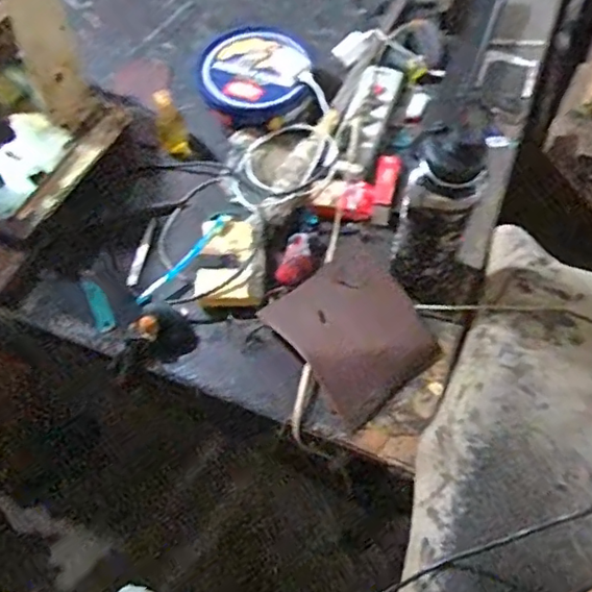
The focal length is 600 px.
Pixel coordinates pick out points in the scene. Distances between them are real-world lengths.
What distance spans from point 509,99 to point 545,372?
506mm

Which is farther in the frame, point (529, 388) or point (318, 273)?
point (318, 273)

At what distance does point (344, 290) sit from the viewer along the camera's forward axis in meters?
0.846

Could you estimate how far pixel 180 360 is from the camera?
824 millimetres

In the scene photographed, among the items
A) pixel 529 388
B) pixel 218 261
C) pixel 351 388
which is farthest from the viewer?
pixel 218 261

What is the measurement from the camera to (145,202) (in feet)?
3.129

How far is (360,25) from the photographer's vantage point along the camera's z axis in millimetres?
1140

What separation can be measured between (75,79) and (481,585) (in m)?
0.924

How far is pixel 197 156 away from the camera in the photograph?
39.60 inches

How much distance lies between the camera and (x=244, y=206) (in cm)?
94.8

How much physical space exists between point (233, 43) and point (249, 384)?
0.584 metres

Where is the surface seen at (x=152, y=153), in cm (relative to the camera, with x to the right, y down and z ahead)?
(-23.8, -23.6, 99.3)

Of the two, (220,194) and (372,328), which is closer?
(372,328)

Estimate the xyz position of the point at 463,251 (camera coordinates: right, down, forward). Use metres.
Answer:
(0.244, -0.065, 0.872)

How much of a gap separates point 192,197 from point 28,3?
0.355 meters

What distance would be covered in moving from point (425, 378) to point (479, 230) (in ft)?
0.827

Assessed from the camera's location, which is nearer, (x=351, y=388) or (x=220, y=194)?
(x=351, y=388)

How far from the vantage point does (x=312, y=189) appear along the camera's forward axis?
0.908 m

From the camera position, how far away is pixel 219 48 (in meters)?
1.013

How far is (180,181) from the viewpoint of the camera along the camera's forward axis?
980 mm

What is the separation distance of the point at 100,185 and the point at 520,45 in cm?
76.0

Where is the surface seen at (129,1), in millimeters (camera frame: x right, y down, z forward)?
(-343, -607, 1233)

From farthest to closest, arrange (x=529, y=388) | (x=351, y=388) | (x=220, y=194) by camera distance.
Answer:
(x=220, y=194), (x=351, y=388), (x=529, y=388)
